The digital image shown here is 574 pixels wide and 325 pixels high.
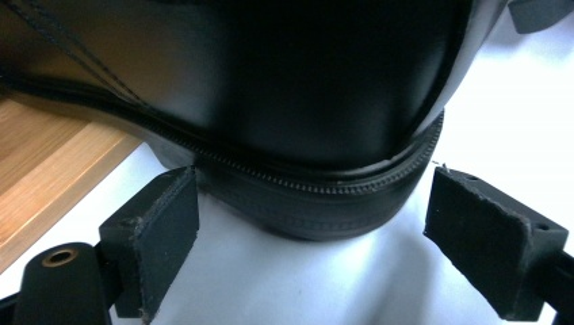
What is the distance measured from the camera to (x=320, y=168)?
7.6cm

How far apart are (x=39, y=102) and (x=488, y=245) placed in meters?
0.168

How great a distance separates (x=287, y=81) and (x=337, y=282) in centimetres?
7.5

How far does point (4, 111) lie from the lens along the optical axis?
0.452 feet

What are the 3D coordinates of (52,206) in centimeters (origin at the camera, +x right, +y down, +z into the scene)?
(-9.0, 1.7, 11.2)

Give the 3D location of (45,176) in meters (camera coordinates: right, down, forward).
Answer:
(-0.097, 0.006, 0.116)

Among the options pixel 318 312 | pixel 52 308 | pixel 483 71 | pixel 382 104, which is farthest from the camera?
pixel 483 71

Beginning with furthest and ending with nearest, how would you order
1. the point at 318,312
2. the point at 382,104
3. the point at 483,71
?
the point at 483,71, the point at 318,312, the point at 382,104

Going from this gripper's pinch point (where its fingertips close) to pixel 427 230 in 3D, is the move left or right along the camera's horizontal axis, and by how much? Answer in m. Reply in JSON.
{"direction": "right", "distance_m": 0.041}

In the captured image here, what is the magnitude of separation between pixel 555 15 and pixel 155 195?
6.97 inches

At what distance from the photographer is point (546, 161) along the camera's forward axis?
12.5 cm

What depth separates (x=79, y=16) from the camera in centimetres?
8.0

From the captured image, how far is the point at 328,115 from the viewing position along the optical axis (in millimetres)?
72

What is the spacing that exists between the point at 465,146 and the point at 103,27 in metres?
0.142

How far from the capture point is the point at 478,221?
2.81 inches

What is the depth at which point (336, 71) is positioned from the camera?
0.064 metres

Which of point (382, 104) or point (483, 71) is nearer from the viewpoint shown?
point (382, 104)

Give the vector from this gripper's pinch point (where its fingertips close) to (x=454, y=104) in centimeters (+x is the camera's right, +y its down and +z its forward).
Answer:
(7.1, -3.5, 2.8)

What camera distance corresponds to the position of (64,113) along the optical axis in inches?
5.11

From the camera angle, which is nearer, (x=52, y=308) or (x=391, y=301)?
(x=52, y=308)

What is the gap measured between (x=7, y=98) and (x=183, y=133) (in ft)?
0.390

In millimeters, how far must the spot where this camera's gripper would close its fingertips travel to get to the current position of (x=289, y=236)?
23

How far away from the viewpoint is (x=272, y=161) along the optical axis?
7.8 centimetres

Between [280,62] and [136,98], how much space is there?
4.9cm

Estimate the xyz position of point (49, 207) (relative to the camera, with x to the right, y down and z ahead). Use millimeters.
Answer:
(-91, 17, 112)

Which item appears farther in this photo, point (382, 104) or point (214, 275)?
point (214, 275)

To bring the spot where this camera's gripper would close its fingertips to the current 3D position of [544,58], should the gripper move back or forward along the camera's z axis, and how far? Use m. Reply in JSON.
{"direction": "forward", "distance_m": 0.038}
